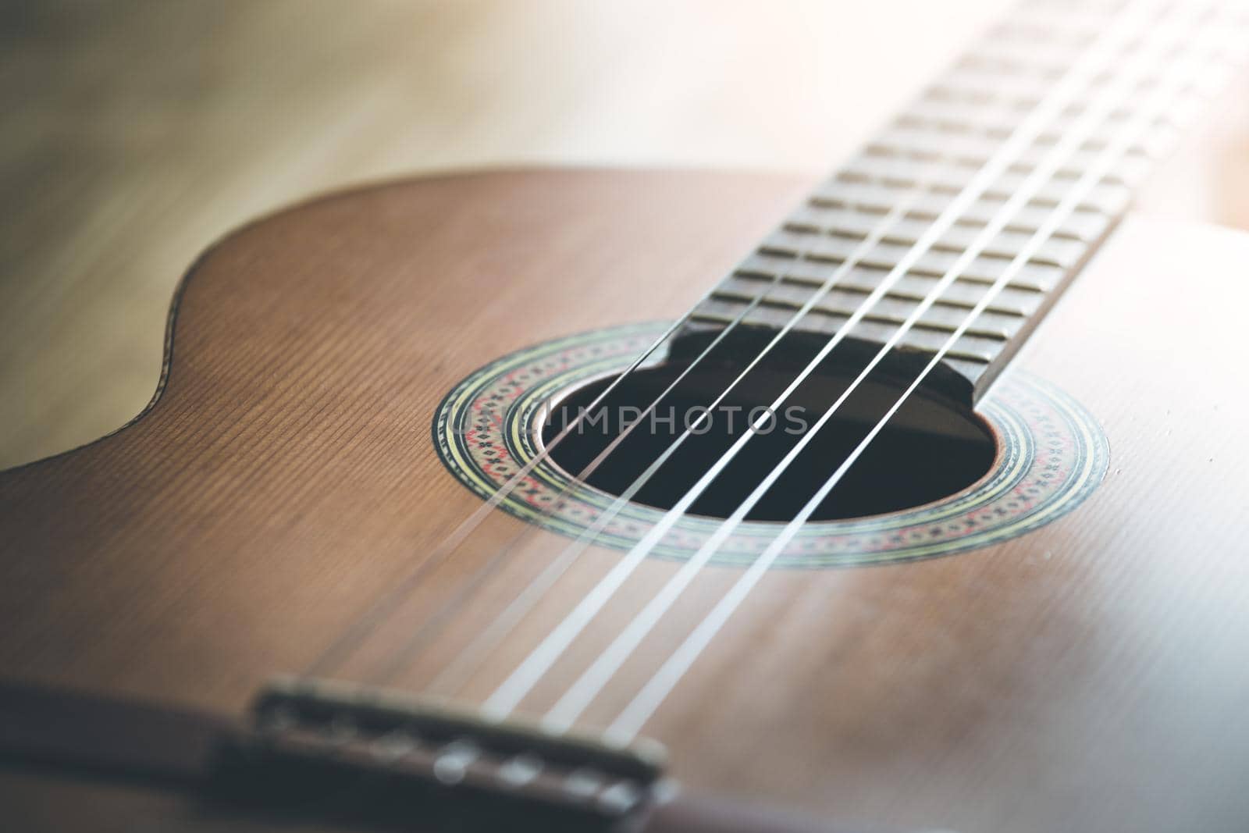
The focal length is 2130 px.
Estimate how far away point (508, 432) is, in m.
0.369
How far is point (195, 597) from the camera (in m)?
0.311
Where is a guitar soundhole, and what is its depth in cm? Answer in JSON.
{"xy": [873, 478], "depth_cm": 40.4}
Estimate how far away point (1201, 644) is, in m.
0.306
